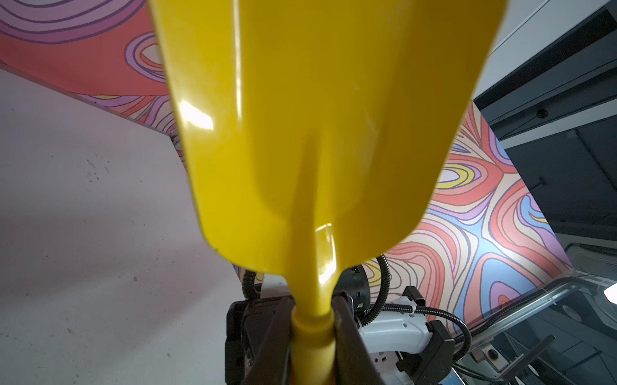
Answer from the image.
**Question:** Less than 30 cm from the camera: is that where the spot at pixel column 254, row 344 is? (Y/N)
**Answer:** Y

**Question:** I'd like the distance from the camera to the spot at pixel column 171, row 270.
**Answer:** Looks like 45.0 cm.

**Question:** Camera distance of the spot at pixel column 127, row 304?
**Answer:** It's 34.0 cm away.

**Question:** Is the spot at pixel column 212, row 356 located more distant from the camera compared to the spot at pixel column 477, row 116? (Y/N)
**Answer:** N

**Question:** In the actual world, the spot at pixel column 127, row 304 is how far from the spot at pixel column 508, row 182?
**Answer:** 98.9 cm

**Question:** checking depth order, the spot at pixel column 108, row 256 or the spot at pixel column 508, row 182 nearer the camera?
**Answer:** The spot at pixel column 108, row 256 is closer to the camera.

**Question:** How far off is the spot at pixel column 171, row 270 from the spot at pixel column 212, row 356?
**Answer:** Looks like 18.6 cm.

